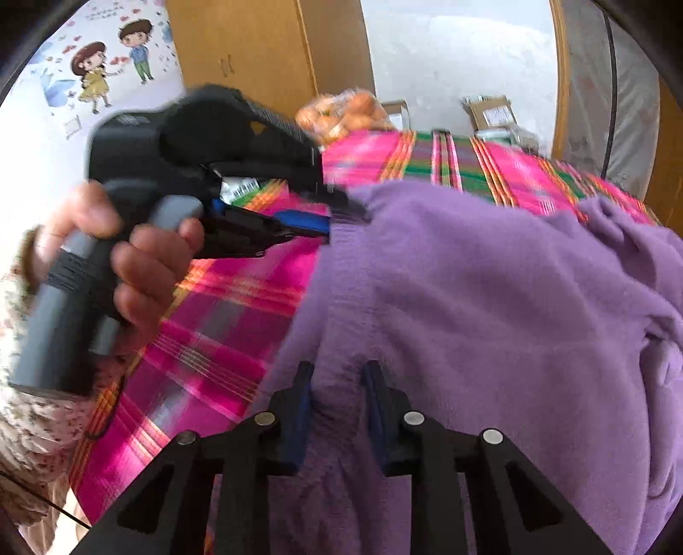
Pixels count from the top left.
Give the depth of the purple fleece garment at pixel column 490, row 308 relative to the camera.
141 mm
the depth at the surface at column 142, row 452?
114 mm
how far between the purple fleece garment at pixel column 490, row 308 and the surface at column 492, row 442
101 mm
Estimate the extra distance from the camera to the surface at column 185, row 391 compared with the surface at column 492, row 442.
84 mm
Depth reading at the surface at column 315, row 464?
100 mm
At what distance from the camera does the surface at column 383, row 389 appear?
96 mm
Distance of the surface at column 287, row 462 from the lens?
63 mm
